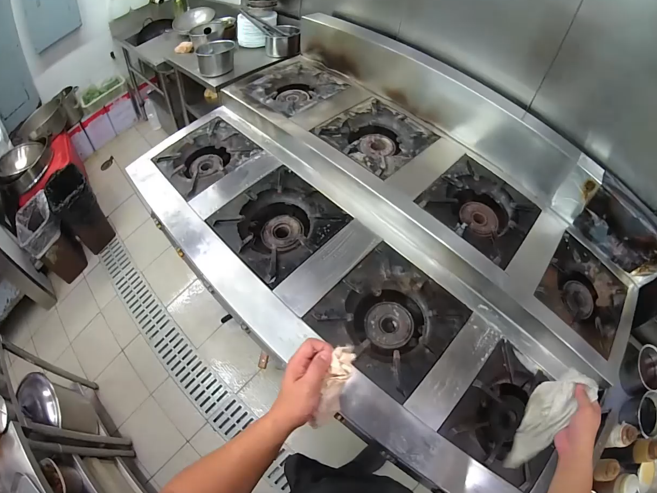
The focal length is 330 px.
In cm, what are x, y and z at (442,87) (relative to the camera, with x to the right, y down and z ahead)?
(37.5, -56.1, 101.2)

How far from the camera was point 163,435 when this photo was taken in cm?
128.7

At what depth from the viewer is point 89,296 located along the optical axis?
65.75 inches

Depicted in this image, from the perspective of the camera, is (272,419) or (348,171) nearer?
(272,419)

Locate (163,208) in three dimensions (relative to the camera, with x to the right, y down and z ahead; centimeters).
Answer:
(-51.3, -12.0, 93.3)

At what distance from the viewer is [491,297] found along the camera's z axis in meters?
0.793

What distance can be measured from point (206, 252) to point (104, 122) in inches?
95.39

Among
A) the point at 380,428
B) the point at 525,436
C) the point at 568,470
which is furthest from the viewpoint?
the point at 380,428

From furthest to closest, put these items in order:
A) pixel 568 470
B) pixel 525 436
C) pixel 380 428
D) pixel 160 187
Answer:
pixel 160 187
pixel 380 428
pixel 525 436
pixel 568 470

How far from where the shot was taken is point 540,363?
26.93 inches

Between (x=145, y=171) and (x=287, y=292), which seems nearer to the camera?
(x=287, y=292)

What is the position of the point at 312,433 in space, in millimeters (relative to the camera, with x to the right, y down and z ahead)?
(-90, 780, 1242)

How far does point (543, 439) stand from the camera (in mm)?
426

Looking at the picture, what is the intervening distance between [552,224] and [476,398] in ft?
1.900

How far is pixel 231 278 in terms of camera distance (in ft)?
2.704

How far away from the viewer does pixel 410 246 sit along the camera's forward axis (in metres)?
0.857

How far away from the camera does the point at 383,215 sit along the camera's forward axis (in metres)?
0.891

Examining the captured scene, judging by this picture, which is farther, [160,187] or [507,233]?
[160,187]

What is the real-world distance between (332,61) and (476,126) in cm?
62.9

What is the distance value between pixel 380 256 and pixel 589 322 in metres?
0.611

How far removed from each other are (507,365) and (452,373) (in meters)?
0.150

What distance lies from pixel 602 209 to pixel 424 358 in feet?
2.235

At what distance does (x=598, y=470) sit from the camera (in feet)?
1.460
